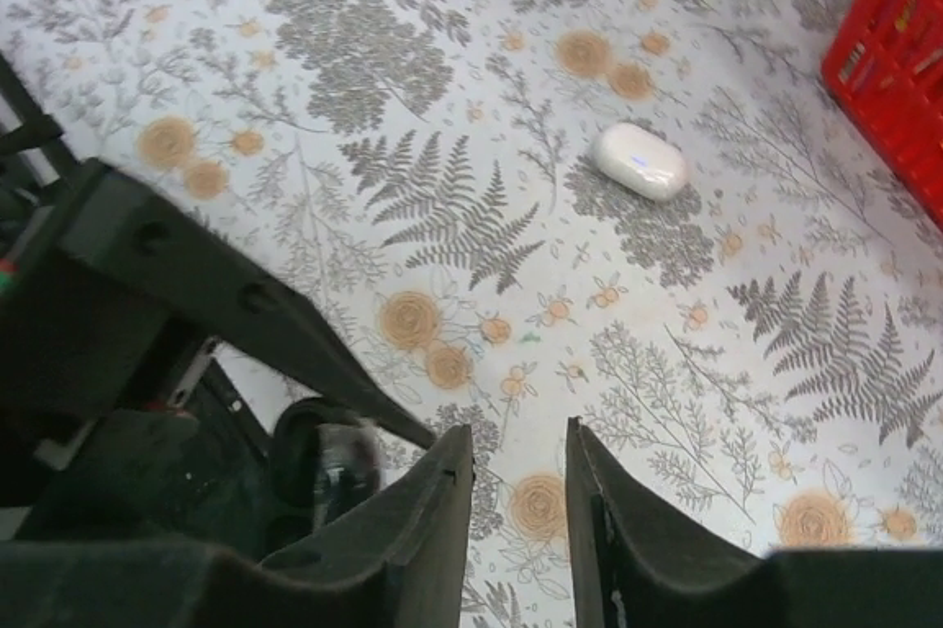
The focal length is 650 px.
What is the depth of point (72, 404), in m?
0.166
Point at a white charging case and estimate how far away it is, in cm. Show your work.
Pixel: (634, 157)
Edge pixels: (598, 138), (684, 185)
Span in pixels = sqrt((684 - 598)^2 + (185 - 138)^2) = 98 px
True span ≈ 6.6 cm
Depth = focal length * true span / span in pixels = 650 * 6.6 / 98 = 43.8 cm
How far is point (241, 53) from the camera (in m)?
0.464
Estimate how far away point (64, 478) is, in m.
0.181
